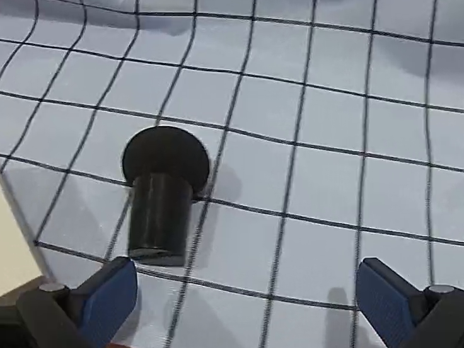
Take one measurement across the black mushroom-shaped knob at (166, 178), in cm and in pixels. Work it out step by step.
Actual size ≈ 5.5 cm
Endpoints: (166, 127), (166, 266)
Size in the image = 266 - 127 = 139 px
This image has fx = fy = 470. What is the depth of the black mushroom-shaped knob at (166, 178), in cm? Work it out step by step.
Distance from the camera = focal length · actual size / size in the image = 470 · 5.5 / 139 = 18.6 cm
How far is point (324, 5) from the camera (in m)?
0.25
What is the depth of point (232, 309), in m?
0.17
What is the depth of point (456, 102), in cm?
24.1
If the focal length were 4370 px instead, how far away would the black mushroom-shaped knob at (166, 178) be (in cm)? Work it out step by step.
Distance from the camera = focal length · actual size / size in the image = 4370 · 5.5 / 139 = 172.9 cm
